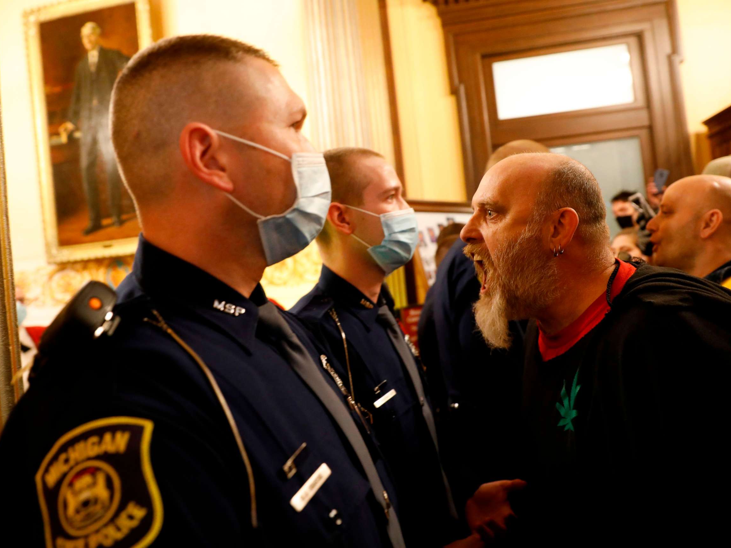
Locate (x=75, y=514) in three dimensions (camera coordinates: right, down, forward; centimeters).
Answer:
(-39, 32, 88)

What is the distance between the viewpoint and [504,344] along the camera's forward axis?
7.10 feet

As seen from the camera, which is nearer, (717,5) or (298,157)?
(298,157)

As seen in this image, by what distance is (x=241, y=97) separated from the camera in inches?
51.4

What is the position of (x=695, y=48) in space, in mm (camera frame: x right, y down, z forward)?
(3417, -2336, 6566)

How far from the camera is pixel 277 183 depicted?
4.44ft

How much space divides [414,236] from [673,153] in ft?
16.7

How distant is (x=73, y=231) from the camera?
21.0ft

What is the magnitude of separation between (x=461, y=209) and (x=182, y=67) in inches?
166

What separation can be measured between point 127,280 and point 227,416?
0.43 metres

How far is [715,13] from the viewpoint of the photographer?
6.52 meters

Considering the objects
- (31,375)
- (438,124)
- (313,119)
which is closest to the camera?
(31,375)

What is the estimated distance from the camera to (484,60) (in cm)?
687

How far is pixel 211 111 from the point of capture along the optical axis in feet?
4.16

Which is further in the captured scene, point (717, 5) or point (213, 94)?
point (717, 5)

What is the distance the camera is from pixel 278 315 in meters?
1.43

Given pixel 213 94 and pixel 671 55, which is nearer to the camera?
pixel 213 94

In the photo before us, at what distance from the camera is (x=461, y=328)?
8.95 feet

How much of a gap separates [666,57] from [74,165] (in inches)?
238

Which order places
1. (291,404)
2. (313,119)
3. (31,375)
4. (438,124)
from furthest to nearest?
(438,124) → (313,119) → (291,404) → (31,375)

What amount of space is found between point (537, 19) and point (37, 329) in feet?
19.0

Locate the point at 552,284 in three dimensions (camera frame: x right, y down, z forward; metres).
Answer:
(0.57, 0.03, 1.93)

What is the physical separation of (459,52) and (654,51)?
6.53 feet
